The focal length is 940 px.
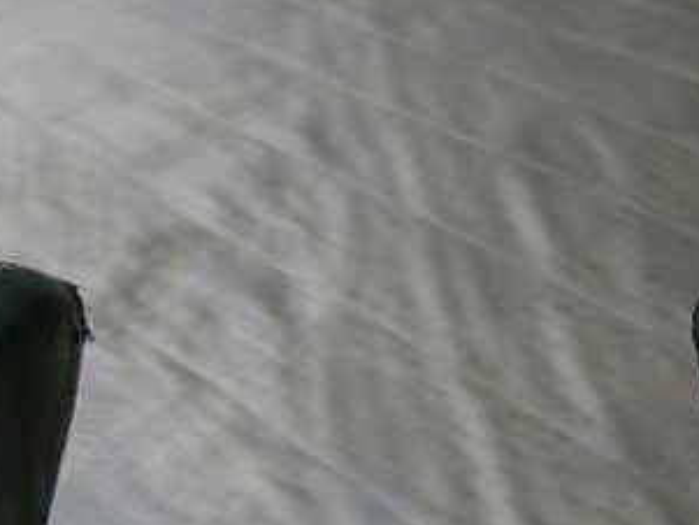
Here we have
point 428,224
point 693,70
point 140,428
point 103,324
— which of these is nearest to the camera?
point 140,428

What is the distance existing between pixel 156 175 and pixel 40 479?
1.930 ft

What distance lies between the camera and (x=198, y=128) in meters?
0.707

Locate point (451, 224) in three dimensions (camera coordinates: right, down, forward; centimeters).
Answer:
(6.7, -2.5, 62.2)

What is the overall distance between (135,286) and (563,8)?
48.1cm

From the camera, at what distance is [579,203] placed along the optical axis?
0.639 m

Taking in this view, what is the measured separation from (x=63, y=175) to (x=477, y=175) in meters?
0.292

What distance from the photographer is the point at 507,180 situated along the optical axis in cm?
65.8

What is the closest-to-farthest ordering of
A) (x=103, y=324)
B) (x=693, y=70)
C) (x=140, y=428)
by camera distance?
(x=140, y=428) → (x=103, y=324) → (x=693, y=70)

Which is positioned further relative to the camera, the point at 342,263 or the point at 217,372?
the point at 342,263

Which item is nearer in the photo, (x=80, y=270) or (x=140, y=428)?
(x=140, y=428)

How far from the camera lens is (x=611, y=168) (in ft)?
2.192

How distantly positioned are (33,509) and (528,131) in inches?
25.39

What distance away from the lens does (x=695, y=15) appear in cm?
83.2

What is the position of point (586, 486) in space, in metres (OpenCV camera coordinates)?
(0.117, 0.110, 0.473)

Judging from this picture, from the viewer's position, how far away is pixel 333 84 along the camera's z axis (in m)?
0.750

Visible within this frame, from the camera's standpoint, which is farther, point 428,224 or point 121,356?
point 428,224

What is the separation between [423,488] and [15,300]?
406 millimetres

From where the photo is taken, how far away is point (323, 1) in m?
0.855

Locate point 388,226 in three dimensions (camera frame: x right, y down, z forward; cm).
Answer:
(2.6, -2.4, 62.0)

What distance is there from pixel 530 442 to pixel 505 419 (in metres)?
0.018

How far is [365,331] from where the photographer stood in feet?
1.806

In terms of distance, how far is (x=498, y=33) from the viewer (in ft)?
2.655
